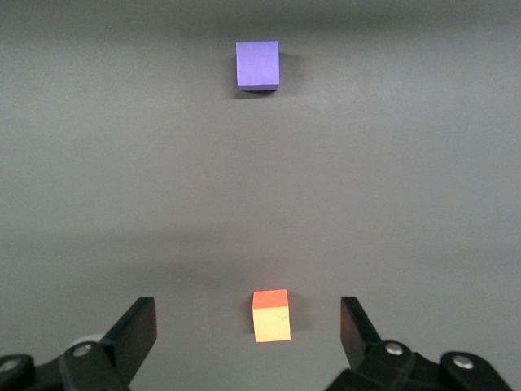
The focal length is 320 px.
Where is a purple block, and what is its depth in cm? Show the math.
Pixel: (257, 57)
Edge pixels: (237, 66), (279, 65)
Size in pixels = √((279 − 237)² + (66 − 65)²) = 42 px
True size ≈ 6.1 cm
Depth = focal length × true size ÷ size in pixels = 320 × 6.1 ÷ 42 = 46.5 cm
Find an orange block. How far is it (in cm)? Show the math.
Pixel: (270, 303)
Edge pixels: (269, 291), (273, 340)
Size in pixels = √((273 − 269)² + (340 − 291)²) = 49 px
True size ≈ 8.2 cm
Depth = focal length × true size ÷ size in pixels = 320 × 8.2 ÷ 49 = 53.6 cm
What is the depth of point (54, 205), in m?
0.56
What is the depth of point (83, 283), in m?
0.58
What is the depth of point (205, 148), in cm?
53.8
